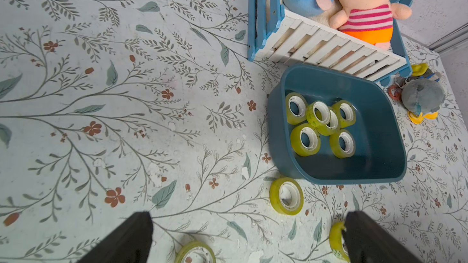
Which way would a fan aimed from the tape @ x=195, y=259 at the yellow roll @ x=285, y=190 push the air, right or left as seen by the camera?
Answer: Right.
Does the part of the dark teal storage box @ x=376, y=164 fall inside the left half of the frame?
Answer: No.
If I poke the left side of the yellow roll @ x=285, y=190, as seen in the image, does it move closer to the tape @ x=195, y=259?
Answer: No.
